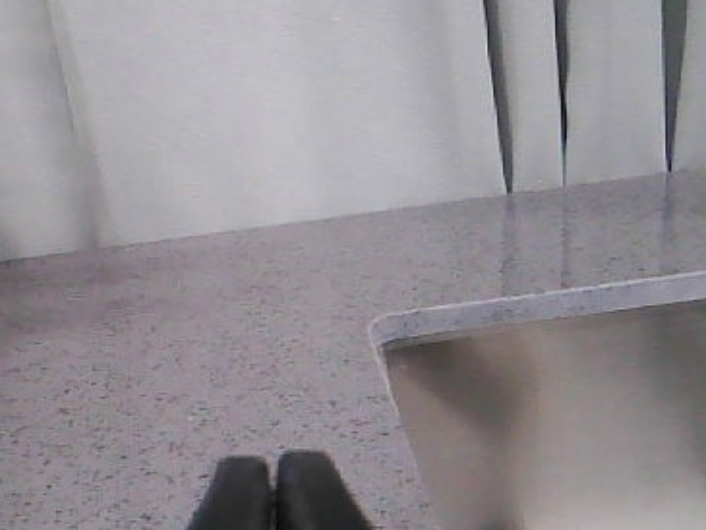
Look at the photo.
> Tell me the distance from the viewpoint to the point at (476, 416). Report lengths in centimeters. Round it. Digits only.
51
> what depth is the point at (654, 43) at
Report lengths in centimeters. Round it. Digits only.
71
> How far away from the viewer does the speckled grey countertop at (64, 399) sit? Report lengths in centimeters. Round it. Digits only.
49
> I'd like the distance from the camera to the point at (505, 426). Report lengths in centimeters. Round it. Digits only.
52
